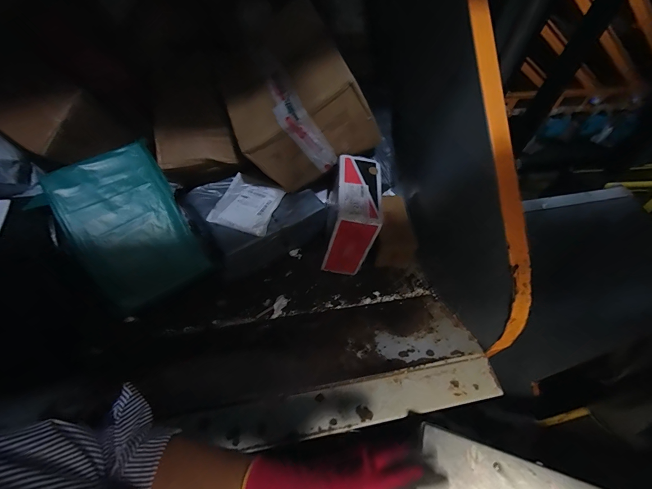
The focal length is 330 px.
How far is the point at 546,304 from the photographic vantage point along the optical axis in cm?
146.0

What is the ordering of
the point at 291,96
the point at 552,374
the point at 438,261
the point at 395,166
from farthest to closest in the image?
the point at 552,374, the point at 395,166, the point at 438,261, the point at 291,96

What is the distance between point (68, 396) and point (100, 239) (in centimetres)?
26.1

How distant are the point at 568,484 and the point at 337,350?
36.4cm

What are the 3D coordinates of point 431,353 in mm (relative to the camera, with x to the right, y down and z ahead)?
(187, 193, 590)

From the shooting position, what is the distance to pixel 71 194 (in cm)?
57.9

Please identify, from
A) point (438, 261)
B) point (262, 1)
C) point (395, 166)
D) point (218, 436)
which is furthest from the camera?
point (262, 1)

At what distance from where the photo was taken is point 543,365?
1.496 metres

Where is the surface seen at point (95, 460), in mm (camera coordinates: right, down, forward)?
(-206, 193, 298)

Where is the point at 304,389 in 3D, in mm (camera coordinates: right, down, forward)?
(-34, 229, 526)

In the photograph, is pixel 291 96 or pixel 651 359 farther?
pixel 651 359

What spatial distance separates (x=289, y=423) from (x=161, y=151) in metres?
0.608

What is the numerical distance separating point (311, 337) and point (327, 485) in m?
0.338

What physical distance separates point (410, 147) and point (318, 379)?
0.574m

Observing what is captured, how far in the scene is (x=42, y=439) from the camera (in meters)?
0.262

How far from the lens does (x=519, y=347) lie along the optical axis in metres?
1.553

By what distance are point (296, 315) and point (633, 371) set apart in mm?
1427

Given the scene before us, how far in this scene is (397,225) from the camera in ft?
2.419

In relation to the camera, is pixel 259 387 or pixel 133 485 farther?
pixel 259 387

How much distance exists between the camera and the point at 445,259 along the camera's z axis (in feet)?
2.532

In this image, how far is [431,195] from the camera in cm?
80.2

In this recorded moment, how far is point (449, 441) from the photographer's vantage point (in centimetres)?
46.7

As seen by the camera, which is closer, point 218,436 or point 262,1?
point 218,436
